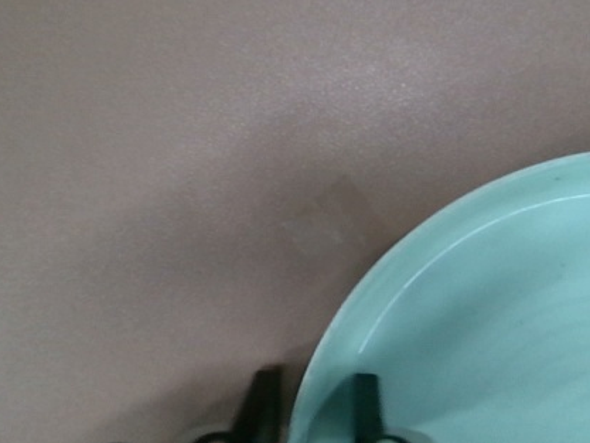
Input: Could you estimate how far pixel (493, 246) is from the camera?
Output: approximately 14.7 centimetres
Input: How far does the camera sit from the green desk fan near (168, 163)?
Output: green desk fan not visible
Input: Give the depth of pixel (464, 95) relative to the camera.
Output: approximately 13.6 centimetres
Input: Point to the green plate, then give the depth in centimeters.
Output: (569, 336), 14.7 centimetres
